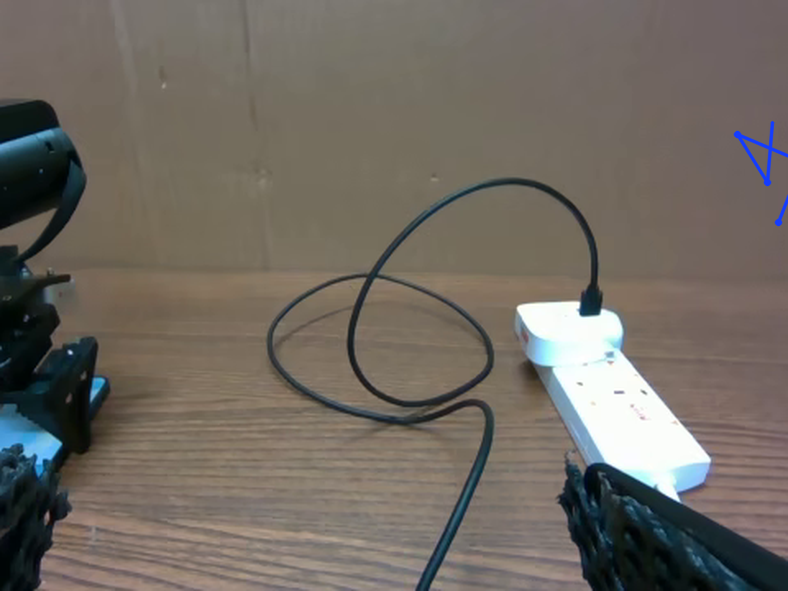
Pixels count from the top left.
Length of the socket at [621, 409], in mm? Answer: 106
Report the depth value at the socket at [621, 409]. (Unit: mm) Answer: 347
